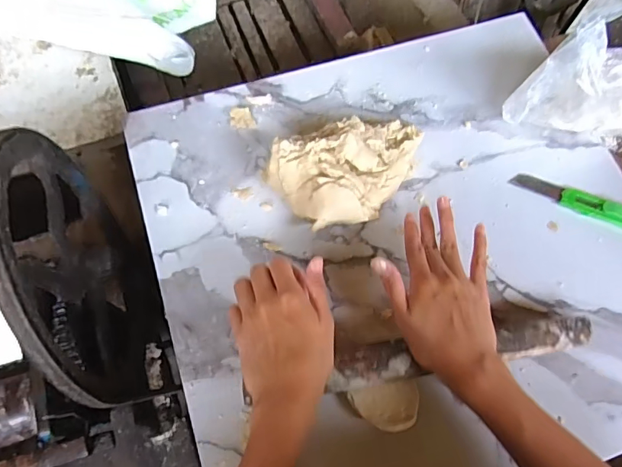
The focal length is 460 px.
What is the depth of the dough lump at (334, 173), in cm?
45.4
